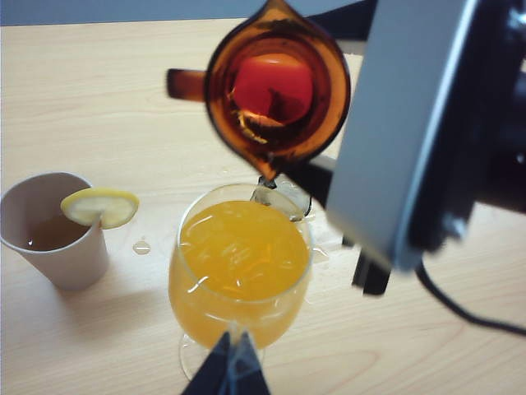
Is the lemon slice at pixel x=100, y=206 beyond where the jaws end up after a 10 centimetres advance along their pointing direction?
yes

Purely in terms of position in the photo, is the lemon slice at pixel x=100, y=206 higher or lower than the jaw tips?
higher

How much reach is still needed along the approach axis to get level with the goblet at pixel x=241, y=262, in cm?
7.8

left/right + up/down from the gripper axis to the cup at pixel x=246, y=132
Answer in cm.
left 0.2, up 2.6

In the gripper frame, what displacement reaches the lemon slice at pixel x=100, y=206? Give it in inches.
left 4.7, down 2.4, forward 7.0

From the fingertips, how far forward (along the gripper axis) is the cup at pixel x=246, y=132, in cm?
9.0

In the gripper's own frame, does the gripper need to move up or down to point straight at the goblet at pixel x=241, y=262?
down

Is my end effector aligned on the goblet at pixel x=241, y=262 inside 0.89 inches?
no

